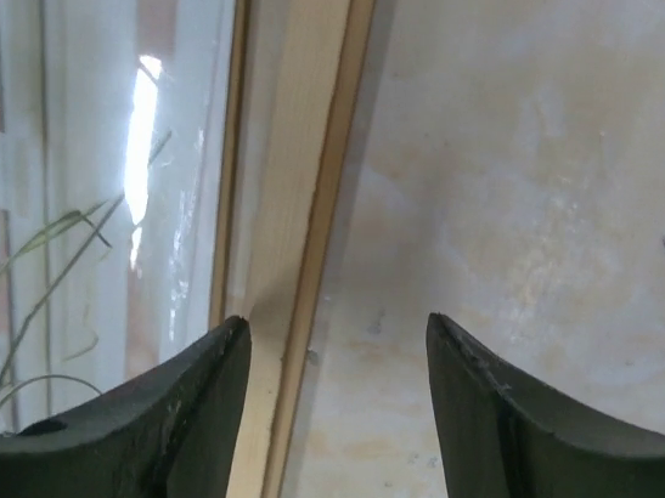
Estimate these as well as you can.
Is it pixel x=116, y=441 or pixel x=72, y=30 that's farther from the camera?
pixel x=72, y=30
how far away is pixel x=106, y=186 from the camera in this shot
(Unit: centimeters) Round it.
approximately 16cm
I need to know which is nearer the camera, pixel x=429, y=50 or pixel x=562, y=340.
pixel x=429, y=50
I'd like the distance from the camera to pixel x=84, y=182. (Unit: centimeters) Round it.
approximately 16cm
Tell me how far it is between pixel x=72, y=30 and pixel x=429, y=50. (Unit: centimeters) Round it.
approximately 10cm
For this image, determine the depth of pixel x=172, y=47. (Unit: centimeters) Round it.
approximately 15cm
